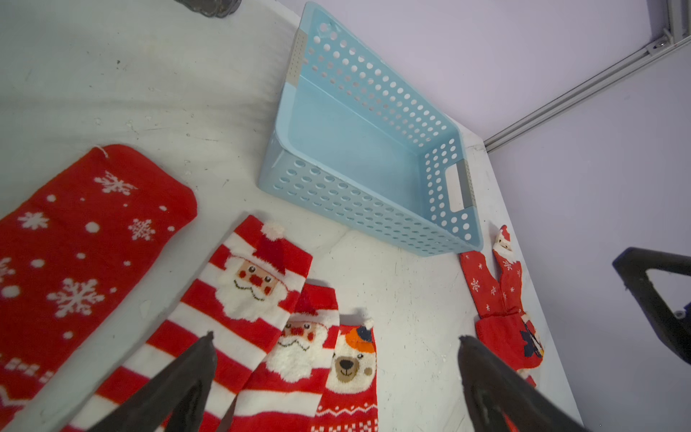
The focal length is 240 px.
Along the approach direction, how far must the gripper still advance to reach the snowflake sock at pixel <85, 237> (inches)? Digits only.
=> 2.9
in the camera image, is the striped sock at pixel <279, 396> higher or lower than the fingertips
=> lower
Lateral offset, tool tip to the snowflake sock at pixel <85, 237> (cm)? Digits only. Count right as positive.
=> -17.0
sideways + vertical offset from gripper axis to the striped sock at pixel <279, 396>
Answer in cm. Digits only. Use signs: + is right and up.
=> [-4.8, -11.6]
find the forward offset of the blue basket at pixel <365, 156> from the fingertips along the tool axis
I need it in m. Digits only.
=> 0.304
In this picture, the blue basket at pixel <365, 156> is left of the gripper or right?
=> right
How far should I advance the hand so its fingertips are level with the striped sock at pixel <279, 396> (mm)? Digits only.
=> 45
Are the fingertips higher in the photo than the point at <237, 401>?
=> yes
